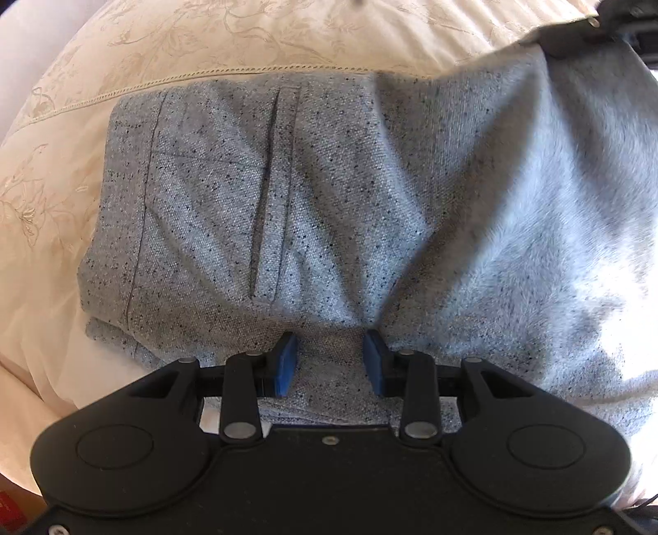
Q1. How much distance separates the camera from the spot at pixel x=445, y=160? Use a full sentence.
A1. The distance between the camera and the spot at pixel x=445, y=160 comes out to 12.8 centimeters.

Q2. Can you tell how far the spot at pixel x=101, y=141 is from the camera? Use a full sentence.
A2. The z-distance from the camera to the spot at pixel x=101, y=141 is 17.3 centimeters.

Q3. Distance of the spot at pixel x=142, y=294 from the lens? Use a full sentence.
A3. The camera is separated from the spot at pixel x=142, y=294 by 14.4 centimeters.

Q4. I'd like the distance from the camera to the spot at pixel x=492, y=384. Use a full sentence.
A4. Looking through the camera, the spot at pixel x=492, y=384 is about 8.6 centimeters away.

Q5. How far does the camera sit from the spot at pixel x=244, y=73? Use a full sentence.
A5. The camera sees the spot at pixel x=244, y=73 at a depth of 18.2 centimeters.

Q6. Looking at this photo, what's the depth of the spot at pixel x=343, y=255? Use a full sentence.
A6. Seen from the camera, the spot at pixel x=343, y=255 lies at a depth of 13.7 centimeters.

